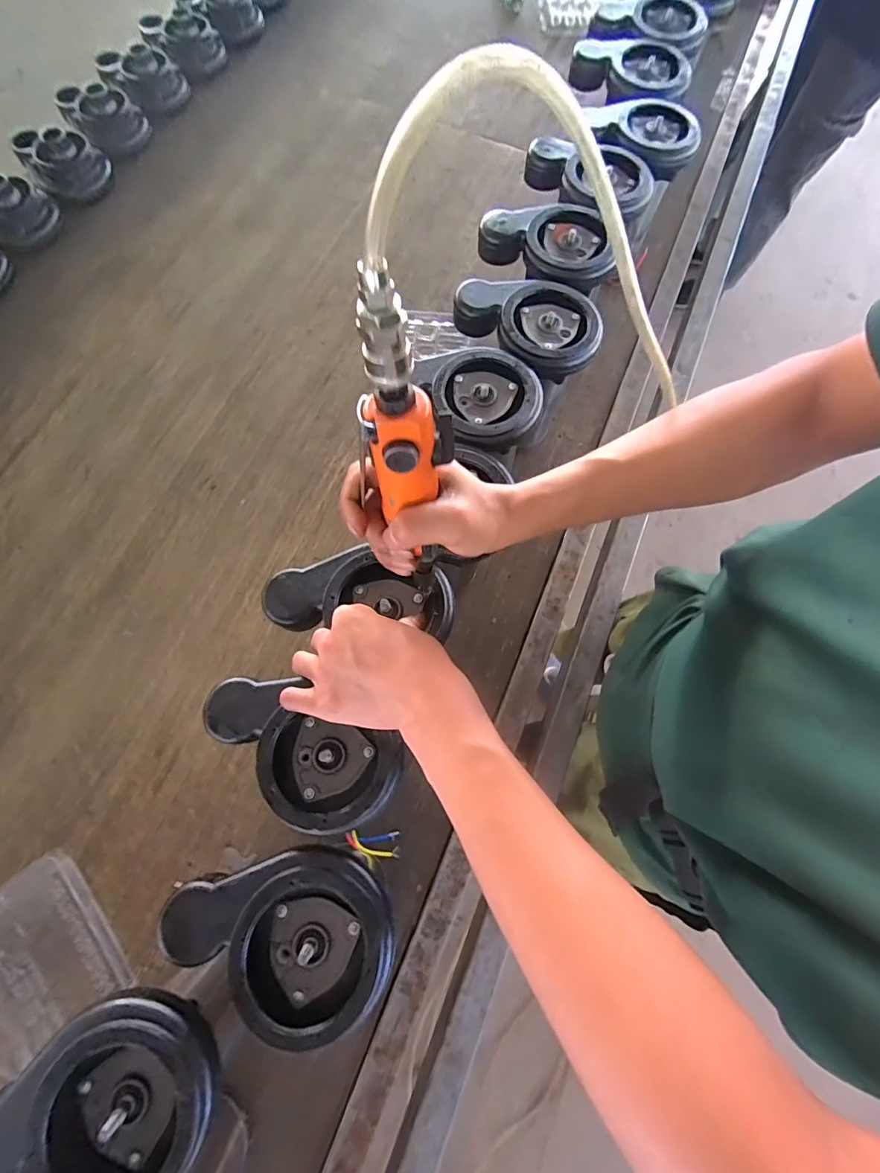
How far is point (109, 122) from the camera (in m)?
0.799
